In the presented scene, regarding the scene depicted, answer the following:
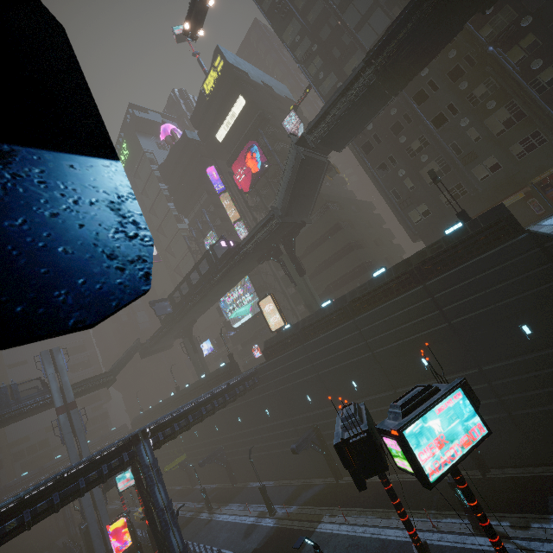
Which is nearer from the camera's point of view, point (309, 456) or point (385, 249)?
point (309, 456)

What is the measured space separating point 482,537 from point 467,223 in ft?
55.0

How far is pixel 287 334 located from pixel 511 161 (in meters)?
23.9

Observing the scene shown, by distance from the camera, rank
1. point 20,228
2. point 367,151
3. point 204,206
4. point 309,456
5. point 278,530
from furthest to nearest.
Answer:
point 204,206
point 367,151
point 309,456
point 278,530
point 20,228

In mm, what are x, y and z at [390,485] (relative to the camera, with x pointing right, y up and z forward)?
(3753, -6892, 9133)

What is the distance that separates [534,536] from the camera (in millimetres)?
12570

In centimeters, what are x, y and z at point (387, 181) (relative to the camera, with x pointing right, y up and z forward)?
(1139, 980, 2838)

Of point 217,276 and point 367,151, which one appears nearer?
point 367,151

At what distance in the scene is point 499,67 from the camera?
71.9ft

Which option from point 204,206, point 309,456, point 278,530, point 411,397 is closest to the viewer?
point 411,397

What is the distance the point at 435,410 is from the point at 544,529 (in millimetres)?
12130

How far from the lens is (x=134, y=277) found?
108cm

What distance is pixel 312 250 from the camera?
125 ft

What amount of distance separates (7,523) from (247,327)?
33430mm

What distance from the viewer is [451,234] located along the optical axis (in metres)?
17.9

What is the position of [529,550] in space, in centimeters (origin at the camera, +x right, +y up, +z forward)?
(1110, -1205, 1214)

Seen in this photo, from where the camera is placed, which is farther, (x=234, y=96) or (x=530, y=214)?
(x=234, y=96)

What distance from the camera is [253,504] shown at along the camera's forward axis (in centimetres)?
2858

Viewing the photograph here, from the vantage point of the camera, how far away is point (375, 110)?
75.9 feet

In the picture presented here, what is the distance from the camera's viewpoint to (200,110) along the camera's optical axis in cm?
4694

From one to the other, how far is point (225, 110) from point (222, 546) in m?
53.1

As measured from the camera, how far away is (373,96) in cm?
2147

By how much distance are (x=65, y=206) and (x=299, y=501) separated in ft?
103
